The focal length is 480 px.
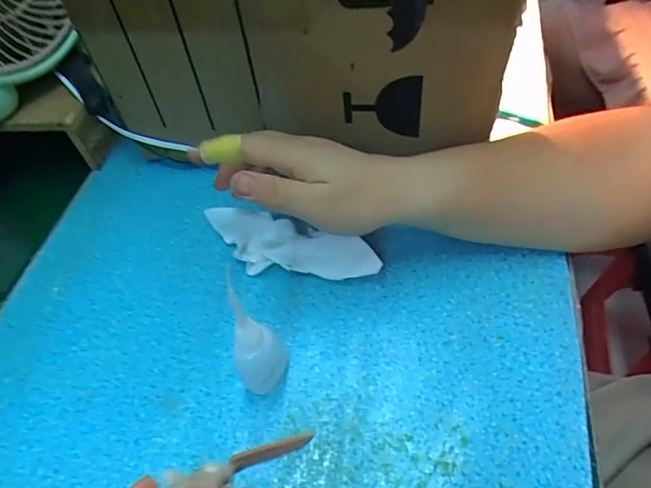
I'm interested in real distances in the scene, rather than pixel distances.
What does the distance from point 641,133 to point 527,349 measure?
0.546 ft

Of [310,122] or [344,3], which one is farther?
[310,122]

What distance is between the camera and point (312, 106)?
0.379 meters

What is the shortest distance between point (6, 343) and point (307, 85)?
30.5cm

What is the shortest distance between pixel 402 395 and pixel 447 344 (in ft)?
0.155

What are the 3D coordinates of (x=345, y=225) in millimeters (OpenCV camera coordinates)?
(12, -12, 311)

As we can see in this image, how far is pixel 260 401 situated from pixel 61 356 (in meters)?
0.159

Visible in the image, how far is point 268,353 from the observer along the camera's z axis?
0.293m

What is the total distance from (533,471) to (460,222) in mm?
151

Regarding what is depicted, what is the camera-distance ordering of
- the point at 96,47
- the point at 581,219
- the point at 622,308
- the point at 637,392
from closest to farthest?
the point at 581,219
the point at 96,47
the point at 637,392
the point at 622,308

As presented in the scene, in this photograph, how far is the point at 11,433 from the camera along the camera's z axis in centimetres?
31.5

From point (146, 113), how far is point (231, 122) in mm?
83

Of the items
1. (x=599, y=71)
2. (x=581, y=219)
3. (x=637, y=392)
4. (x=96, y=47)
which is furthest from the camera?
(x=599, y=71)

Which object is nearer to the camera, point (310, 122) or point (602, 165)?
point (602, 165)

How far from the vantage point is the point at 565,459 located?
10.99 inches

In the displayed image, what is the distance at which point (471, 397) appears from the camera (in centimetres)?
30.4

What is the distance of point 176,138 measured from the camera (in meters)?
0.442

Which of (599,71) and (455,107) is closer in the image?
(455,107)

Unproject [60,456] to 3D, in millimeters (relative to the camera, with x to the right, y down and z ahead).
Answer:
(-173, 138, 303)

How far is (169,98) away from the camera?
15.91 inches

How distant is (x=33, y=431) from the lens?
0.315 meters

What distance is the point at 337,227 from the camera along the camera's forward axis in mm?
311

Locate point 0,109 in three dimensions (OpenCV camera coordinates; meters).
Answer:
(-0.305, -0.127, 0.434)
